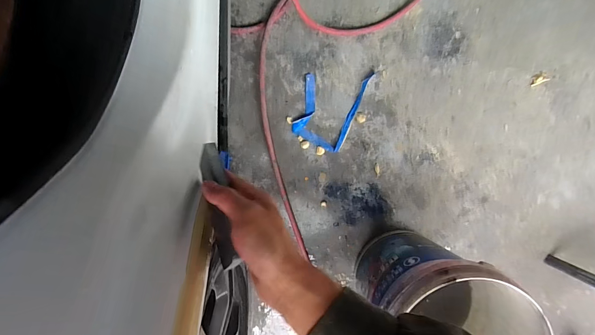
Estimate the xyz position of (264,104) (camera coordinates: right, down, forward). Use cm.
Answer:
(-8.8, -16.9, 83.6)

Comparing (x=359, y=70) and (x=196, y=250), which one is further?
(x=359, y=70)

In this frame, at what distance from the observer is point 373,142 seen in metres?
0.864

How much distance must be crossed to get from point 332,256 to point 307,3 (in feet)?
2.306

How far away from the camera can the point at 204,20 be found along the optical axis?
20.02 inches

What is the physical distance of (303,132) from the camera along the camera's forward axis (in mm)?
852

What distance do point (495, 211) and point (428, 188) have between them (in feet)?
0.670

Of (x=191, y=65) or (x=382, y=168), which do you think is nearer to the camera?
(x=191, y=65)

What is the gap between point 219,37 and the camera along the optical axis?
0.530 meters

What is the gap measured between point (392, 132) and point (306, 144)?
0.243m

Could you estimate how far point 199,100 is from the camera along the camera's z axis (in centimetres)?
50.9

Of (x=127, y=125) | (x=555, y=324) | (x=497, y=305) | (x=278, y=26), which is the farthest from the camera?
(x=555, y=324)

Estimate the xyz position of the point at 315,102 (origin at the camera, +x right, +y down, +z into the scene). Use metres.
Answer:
(0.050, -0.180, 0.851)

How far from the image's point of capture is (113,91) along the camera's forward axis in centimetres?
39.6

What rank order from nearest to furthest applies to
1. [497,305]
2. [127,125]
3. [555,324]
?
1. [127,125]
2. [497,305]
3. [555,324]

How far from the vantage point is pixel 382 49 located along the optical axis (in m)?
0.846

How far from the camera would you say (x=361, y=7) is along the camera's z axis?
83.5 cm

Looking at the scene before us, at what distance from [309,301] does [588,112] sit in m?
1.048

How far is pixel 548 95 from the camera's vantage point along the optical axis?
2.823 feet

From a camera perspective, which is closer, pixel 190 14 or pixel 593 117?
pixel 190 14

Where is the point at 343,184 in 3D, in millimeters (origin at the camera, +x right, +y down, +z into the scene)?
(131, 47, 870)

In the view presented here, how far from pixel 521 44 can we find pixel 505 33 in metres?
0.051

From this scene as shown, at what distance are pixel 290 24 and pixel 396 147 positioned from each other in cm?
44.5
